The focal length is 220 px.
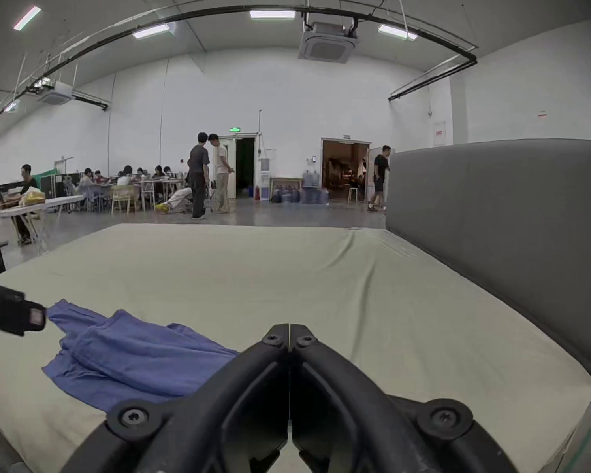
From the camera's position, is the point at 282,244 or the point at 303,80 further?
the point at 303,80

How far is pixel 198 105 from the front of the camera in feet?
19.764

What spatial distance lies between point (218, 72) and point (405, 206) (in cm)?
762.4

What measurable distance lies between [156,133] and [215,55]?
3.346 m

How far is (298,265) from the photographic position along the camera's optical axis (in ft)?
2.703

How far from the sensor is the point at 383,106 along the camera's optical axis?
6.439m

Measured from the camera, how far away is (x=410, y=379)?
315 millimetres

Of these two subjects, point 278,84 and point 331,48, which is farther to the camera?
point 278,84

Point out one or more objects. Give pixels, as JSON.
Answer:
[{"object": "grey headboard", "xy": [526, 236]}]

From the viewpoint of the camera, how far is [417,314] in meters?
0.507

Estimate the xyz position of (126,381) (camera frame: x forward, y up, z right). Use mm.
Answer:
(250, -244, -275)

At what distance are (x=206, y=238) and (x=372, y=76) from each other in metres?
8.029

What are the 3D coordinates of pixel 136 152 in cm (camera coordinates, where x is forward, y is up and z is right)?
(618.7, 288.6, -555.9)

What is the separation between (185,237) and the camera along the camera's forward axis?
3.652ft

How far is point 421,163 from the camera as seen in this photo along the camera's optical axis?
3.174ft

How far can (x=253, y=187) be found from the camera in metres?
6.992

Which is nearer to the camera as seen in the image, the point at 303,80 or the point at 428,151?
the point at 428,151

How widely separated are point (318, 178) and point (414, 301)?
6.415 meters
